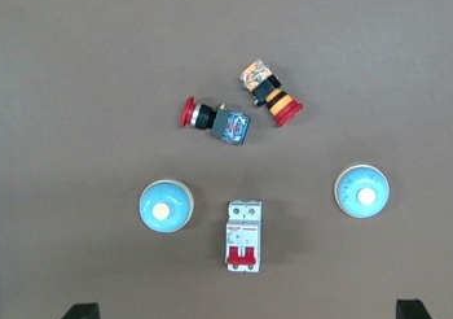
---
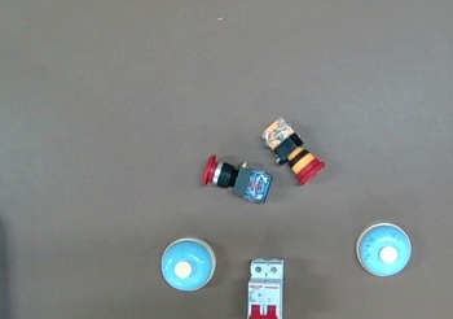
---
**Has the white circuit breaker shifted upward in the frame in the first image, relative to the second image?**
yes

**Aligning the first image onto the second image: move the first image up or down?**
down

